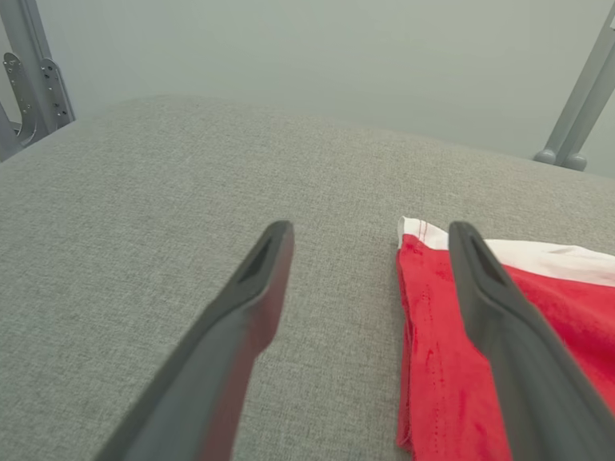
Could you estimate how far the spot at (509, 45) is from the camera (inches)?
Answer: approximately 22.3 in
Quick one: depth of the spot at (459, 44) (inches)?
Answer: approximately 23.0 in
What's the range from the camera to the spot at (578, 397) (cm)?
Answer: approximately 5.8 cm
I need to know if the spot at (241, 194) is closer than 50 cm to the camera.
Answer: yes
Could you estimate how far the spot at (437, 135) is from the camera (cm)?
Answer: approximately 68.3 cm
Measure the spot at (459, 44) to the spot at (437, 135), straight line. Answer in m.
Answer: approximately 0.160 m
